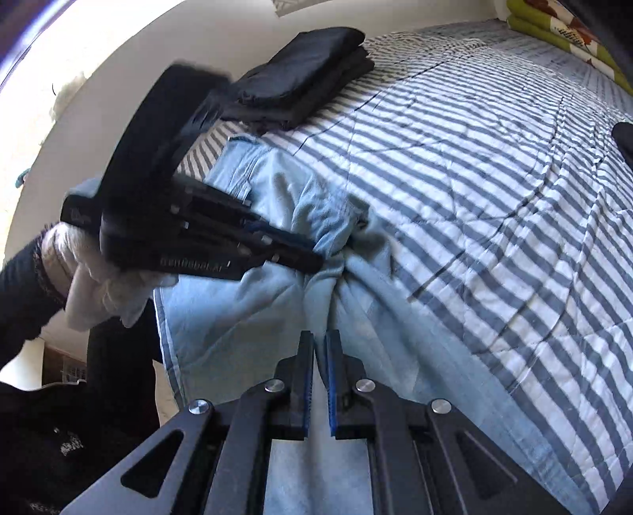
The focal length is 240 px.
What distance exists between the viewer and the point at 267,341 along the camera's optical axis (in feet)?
0.561

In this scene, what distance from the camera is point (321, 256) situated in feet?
0.584

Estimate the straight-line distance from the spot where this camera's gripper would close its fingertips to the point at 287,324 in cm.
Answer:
4.7

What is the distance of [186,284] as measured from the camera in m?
0.230

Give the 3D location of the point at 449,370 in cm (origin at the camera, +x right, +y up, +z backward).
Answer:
(7.5, -5.3, -11.5)

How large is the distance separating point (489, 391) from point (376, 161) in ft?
0.722

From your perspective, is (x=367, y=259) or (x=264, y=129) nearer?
(x=367, y=259)

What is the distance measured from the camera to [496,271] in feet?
0.430

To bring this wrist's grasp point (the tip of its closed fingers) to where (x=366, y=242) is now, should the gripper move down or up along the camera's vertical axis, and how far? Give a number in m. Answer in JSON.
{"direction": "up", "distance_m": 0.061}

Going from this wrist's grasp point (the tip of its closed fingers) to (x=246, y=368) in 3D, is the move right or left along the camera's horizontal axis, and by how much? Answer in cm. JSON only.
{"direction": "left", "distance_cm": 5.1}

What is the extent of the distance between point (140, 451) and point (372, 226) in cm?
19.0

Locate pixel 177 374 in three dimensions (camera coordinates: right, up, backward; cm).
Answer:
(-12.2, -8.8, -18.1)

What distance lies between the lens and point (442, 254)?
0.154 meters

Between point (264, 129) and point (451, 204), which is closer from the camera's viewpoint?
point (451, 204)

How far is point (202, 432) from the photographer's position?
0.057 m

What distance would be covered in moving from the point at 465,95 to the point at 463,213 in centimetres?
22.6

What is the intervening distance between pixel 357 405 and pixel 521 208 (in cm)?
18.9

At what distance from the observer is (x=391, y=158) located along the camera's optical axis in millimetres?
216

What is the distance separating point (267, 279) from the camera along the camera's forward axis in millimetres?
191

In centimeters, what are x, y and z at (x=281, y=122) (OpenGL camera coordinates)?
(-5.0, 23.3, -32.3)

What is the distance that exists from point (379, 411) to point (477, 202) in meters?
0.173

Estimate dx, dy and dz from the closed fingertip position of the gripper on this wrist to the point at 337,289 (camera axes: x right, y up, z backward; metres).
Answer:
(0.015, 0.026, -0.040)

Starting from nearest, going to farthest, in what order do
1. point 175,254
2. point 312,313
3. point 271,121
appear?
point 175,254, point 312,313, point 271,121

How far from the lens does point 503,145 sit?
165 millimetres

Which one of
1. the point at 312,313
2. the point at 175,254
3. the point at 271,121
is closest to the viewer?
the point at 175,254

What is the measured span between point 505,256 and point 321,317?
0.447ft

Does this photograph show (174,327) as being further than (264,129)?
No
